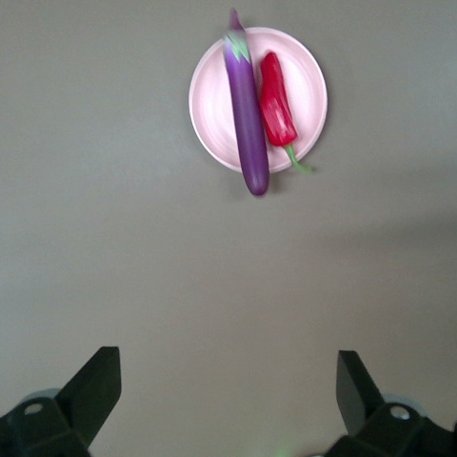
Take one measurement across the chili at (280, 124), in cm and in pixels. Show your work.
Actual span ~ 15.0 cm
Opposite edges: (261, 59), (292, 163)
Span in the image = sqrt((292 - 261)**2 + (163 - 59)**2) = 109 px
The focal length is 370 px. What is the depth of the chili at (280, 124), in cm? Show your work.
Distance = focal length * actual span / span in the image = 370 * 15.0 / 109 = 50.9 cm
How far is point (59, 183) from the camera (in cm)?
62.0
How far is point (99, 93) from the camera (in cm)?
57.9
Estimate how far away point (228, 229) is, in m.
0.600
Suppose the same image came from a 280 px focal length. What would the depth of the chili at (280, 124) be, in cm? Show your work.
Distance = focal length * actual span / span in the image = 280 * 15.0 / 109 = 38.5 cm
